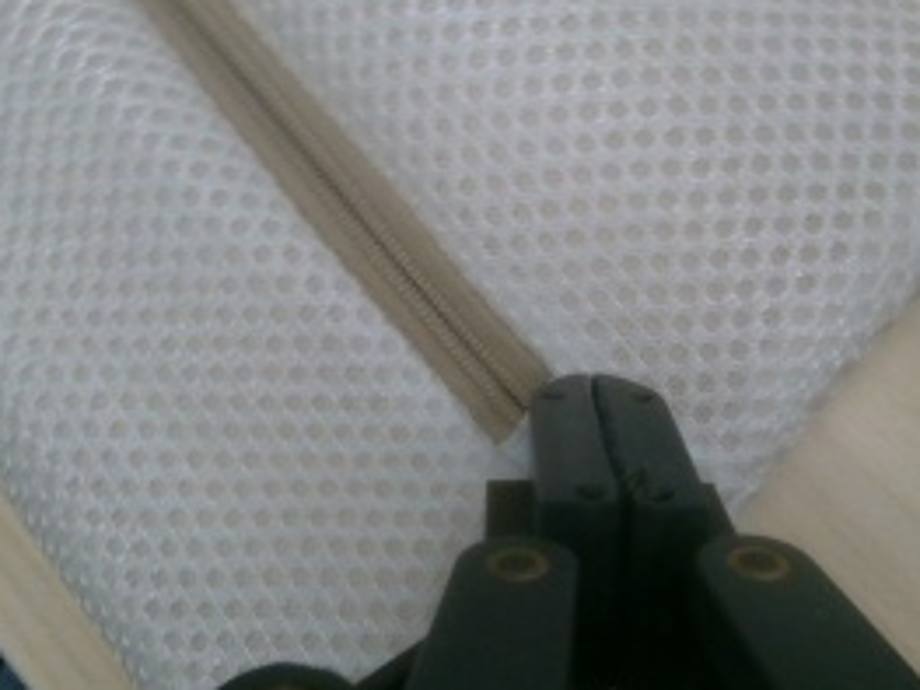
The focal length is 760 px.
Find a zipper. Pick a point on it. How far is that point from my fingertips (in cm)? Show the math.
Where the fingertips would meet: pixel (580, 436), depth: about 11.2 cm
Zipper: pixel (358, 236), depth: about 10.4 cm
Forward = object depth - fingertip depth = 10.4 - 11.2 = -0.8 cm
Right of the fingertips: about -3.1 cm
Down from the fingertips: about -2.8 cm
Total distance = sqrt(forward^2 + right^2 + down^2) = sqrt((-0.8)^2 + (-3.1)^2 + (-2.8)^2) = 4.3 cm
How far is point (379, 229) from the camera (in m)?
0.104
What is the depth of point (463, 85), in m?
0.113
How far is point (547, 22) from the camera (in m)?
0.114
